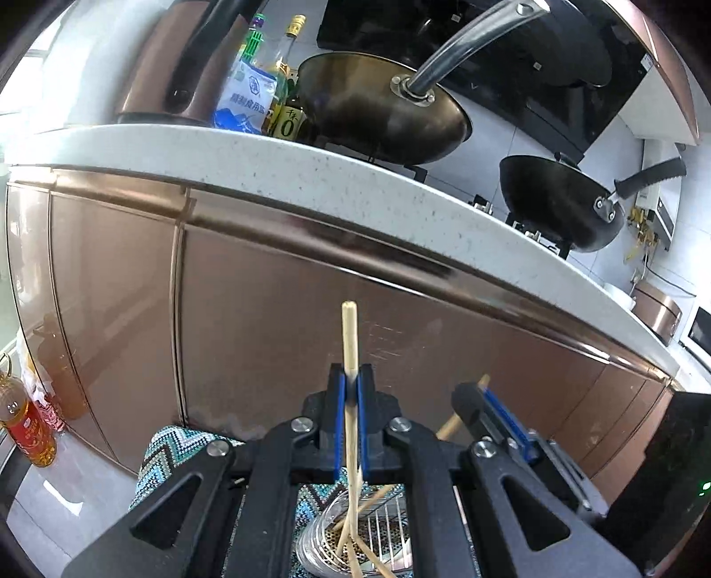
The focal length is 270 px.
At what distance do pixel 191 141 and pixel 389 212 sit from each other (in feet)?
0.542

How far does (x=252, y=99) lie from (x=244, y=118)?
3.7cm

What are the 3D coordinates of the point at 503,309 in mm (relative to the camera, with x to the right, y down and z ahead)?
(139, 9, 224)

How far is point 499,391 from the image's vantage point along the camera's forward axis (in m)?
0.270

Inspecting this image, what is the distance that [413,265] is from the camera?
0.679ft

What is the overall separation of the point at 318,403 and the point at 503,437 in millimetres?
91

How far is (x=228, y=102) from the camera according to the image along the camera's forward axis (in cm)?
31.2

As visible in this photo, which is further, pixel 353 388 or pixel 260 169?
pixel 260 169

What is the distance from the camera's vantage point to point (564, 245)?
43.8 centimetres

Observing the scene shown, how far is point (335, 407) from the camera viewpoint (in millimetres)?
91

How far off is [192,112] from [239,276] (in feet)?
0.699

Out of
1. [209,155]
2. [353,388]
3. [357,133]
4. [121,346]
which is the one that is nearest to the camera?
[353,388]

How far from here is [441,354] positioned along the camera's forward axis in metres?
0.244

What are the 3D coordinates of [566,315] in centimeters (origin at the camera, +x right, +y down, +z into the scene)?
(23.1, 1.8, 22.7)

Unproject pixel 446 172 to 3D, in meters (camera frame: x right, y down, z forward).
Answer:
(0.272, -0.367, 0.696)

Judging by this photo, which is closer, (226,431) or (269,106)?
(226,431)

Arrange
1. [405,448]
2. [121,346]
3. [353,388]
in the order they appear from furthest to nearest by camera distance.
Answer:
1. [121,346]
2. [353,388]
3. [405,448]

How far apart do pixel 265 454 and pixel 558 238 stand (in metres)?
0.609

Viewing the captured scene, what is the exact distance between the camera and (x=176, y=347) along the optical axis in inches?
9.57

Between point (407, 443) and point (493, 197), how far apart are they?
84.8cm

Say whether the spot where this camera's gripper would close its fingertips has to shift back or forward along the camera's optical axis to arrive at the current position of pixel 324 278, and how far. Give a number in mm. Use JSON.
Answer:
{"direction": "forward", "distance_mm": 82}

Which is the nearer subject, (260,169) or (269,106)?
(260,169)

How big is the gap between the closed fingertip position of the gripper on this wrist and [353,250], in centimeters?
10.2

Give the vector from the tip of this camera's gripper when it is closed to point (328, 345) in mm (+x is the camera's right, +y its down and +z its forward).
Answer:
(-21, 6, 108)

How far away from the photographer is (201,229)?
0.637 feet

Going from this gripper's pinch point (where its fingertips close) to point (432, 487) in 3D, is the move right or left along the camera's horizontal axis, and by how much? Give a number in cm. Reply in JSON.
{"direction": "right", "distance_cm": 2.0}

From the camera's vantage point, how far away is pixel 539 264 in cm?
19.9
